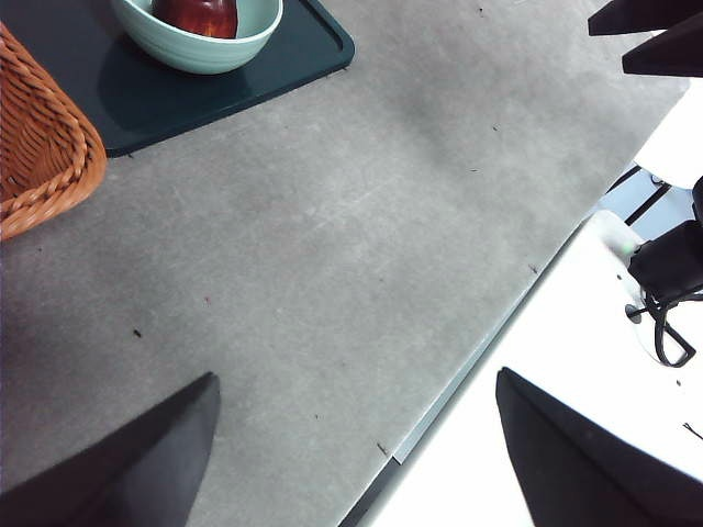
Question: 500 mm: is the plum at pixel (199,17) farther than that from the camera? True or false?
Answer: false

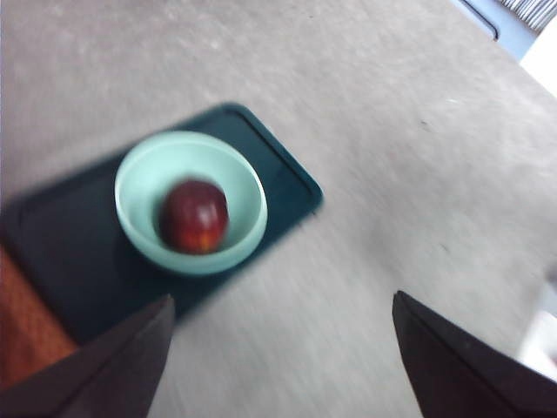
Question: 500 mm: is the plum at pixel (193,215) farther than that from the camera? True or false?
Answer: false

